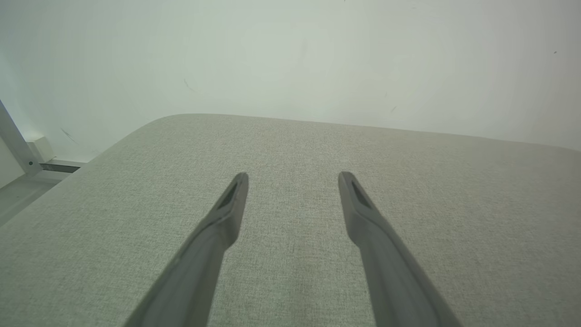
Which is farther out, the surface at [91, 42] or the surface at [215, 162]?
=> the surface at [91, 42]
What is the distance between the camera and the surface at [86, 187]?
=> 269 mm
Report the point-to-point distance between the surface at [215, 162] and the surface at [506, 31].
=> 736 mm
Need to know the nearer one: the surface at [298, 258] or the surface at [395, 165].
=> the surface at [298, 258]
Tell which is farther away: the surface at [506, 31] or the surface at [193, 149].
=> the surface at [506, 31]
